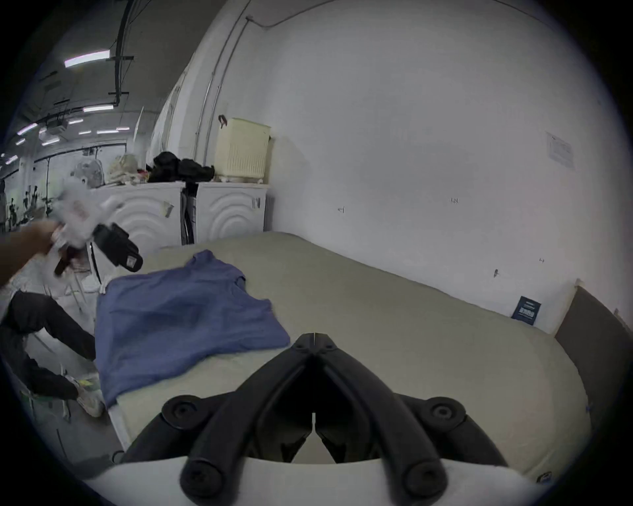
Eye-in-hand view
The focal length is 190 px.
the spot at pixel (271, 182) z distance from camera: 1498 mm
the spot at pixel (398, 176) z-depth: 911 mm
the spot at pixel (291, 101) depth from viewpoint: 1222 mm
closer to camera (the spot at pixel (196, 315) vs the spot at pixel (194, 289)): the spot at pixel (196, 315)
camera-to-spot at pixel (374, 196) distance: 1018 mm
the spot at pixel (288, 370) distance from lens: 71 mm
